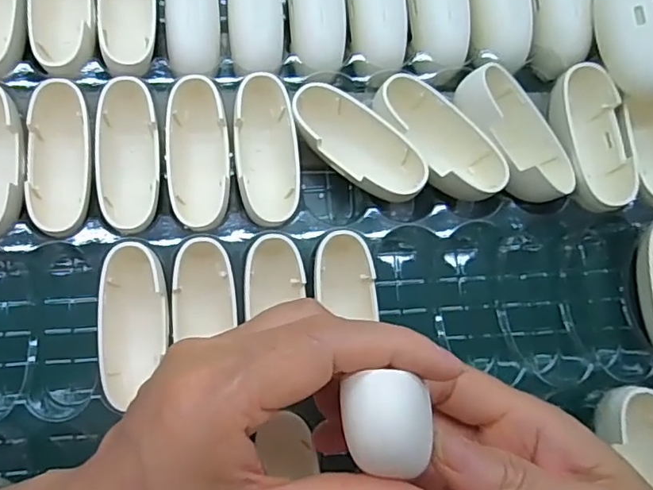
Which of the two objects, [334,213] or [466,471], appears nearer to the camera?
[466,471]

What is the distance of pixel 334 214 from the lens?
27.7 centimetres

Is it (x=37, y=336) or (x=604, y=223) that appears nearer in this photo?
(x=37, y=336)

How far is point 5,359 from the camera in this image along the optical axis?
0.781 ft

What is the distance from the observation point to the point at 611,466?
206mm

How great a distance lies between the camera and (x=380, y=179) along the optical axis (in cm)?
26.5

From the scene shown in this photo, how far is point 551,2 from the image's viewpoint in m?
0.29

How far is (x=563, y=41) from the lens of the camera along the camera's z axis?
294 millimetres

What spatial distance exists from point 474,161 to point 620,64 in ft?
0.26

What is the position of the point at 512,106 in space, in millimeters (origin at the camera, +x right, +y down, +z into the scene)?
(85, -65, 274)

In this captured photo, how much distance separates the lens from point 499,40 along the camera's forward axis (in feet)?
0.95

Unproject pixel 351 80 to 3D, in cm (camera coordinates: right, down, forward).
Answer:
(1.1, -7.7, 26.6)

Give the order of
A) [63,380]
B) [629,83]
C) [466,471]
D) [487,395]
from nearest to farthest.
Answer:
[466,471], [487,395], [63,380], [629,83]

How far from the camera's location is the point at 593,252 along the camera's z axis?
0.973 feet

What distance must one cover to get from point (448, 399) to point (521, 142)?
0.430ft

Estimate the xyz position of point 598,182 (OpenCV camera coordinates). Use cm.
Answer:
(13.2, -3.1, 29.6)

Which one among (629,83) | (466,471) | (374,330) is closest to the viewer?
(374,330)

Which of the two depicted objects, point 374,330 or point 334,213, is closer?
point 374,330

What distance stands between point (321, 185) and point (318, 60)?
0.194ft

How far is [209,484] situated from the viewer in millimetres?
148

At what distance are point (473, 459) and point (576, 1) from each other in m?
0.22

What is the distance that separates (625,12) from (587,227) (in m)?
0.10

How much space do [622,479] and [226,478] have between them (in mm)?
137
